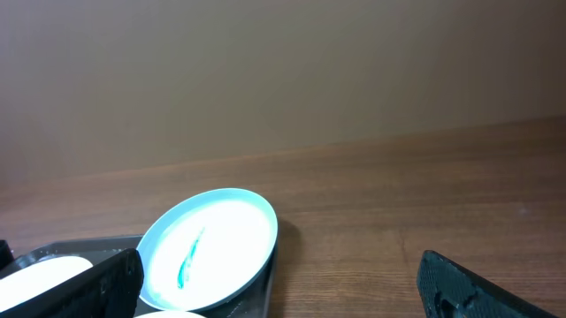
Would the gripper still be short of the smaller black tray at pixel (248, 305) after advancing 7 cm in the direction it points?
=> yes
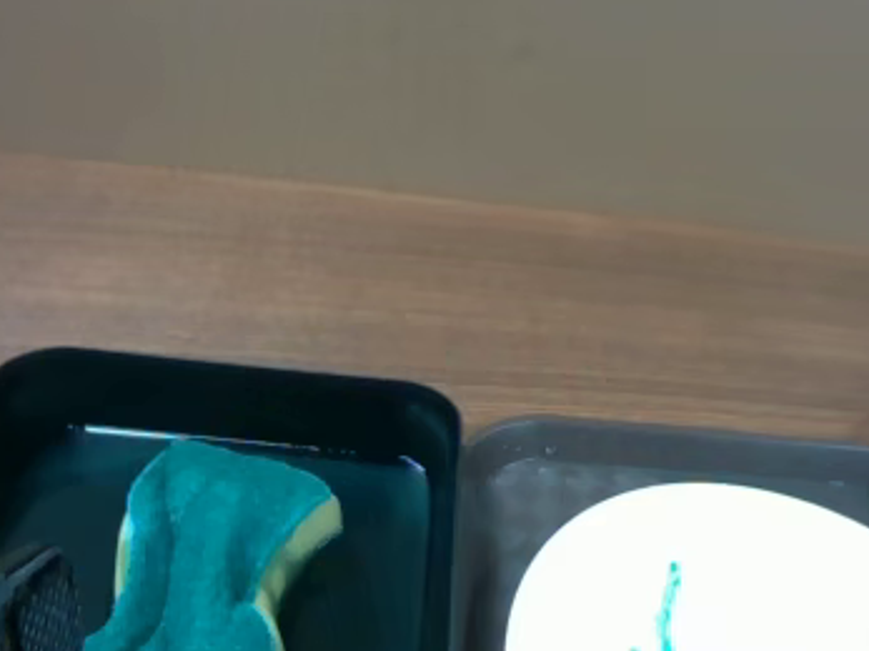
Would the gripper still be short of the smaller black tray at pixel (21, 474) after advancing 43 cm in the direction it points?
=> no
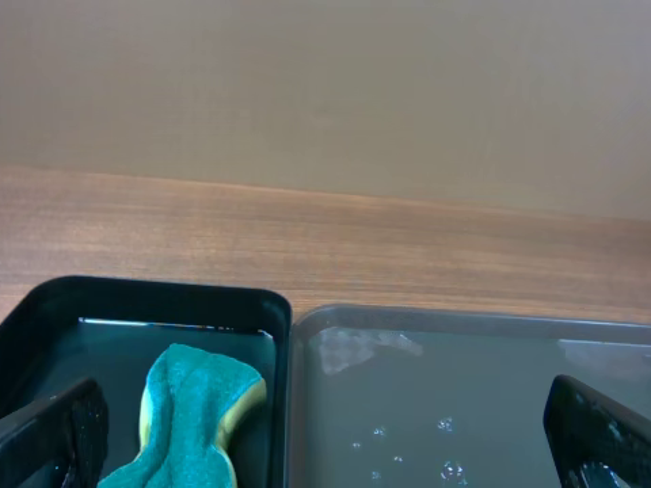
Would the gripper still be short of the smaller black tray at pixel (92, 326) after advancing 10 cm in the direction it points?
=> yes
